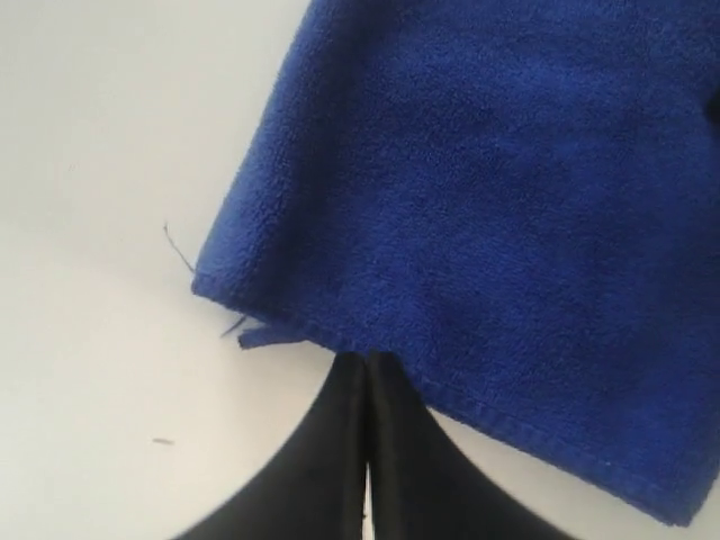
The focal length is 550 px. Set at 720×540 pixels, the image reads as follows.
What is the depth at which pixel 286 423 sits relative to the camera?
0.606ft

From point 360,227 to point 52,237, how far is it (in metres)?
0.109

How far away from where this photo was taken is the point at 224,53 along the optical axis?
0.645ft

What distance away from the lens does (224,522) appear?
62 mm

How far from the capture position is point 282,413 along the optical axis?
7.29 inches

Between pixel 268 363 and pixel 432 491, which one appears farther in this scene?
pixel 268 363

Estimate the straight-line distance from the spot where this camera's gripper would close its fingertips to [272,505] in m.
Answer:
0.055

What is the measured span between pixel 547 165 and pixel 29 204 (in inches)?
6.95

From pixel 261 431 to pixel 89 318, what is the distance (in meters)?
0.070

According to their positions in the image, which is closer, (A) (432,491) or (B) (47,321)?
(A) (432,491)

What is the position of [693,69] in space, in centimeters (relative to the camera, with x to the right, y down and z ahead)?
(11.0, -5.8, 18.4)

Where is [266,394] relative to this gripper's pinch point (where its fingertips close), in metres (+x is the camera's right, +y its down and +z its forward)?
(-0.032, 0.018, 0.066)

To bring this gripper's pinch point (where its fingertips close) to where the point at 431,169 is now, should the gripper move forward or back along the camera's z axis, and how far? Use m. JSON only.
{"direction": "forward", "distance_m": 0.058}

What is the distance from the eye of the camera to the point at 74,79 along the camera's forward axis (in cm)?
19.8

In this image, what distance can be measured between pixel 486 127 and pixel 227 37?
3.78 inches

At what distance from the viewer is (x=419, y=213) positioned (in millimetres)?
175

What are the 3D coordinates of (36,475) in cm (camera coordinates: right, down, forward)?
(-10.8, 7.7, 18.8)

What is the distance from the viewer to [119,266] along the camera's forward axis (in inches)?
7.54

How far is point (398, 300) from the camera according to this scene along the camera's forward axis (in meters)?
0.167

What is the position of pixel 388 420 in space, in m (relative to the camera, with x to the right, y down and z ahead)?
(0.005, 0.028, 0.087)

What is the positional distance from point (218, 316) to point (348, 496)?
5.10 inches

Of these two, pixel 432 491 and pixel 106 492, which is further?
pixel 106 492

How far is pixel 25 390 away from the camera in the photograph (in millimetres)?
190

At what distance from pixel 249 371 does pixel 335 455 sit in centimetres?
11.5

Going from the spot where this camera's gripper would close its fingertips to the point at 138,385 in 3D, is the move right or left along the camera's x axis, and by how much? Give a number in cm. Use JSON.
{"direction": "left", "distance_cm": 7.6}
